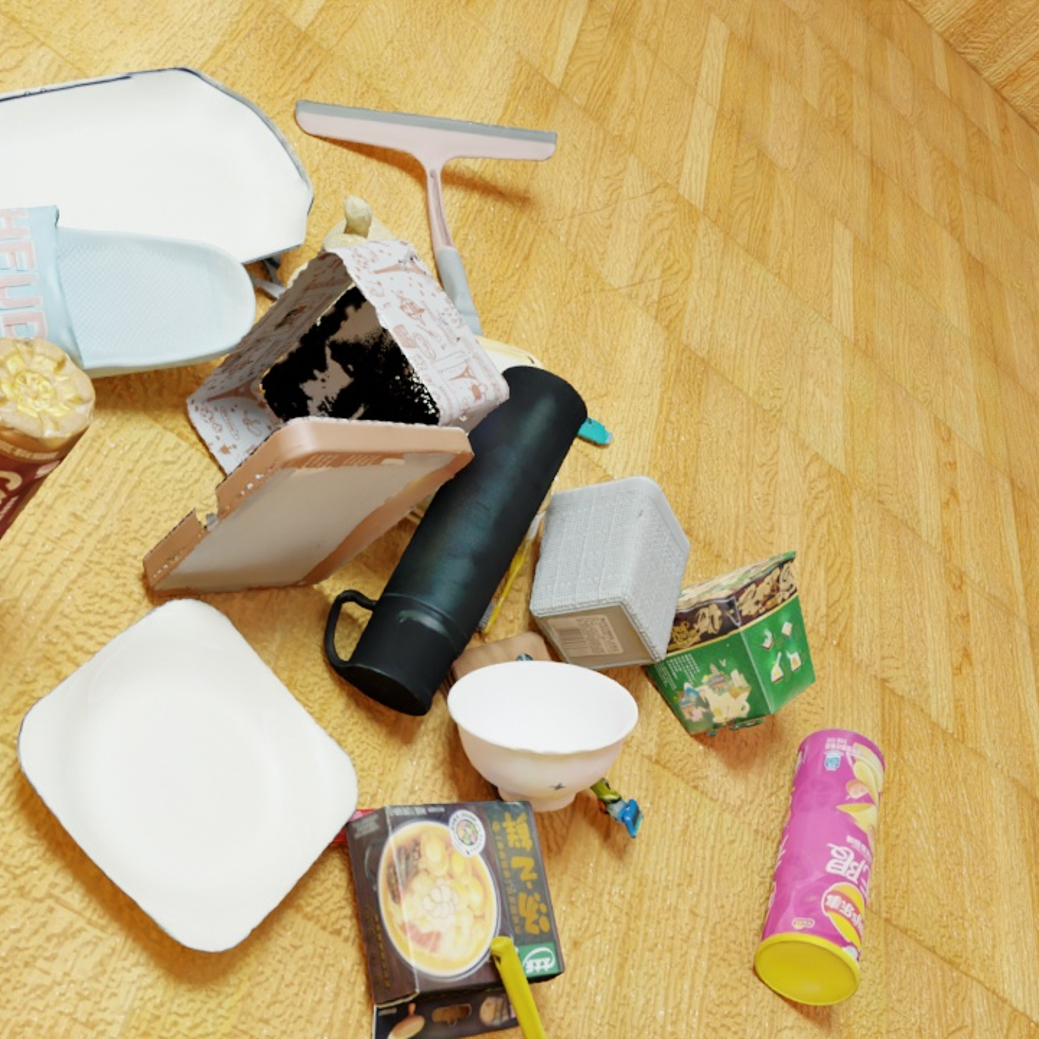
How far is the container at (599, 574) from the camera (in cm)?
96.8
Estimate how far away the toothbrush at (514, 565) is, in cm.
99.6
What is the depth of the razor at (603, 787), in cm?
89.9
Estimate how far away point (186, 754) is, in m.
0.70
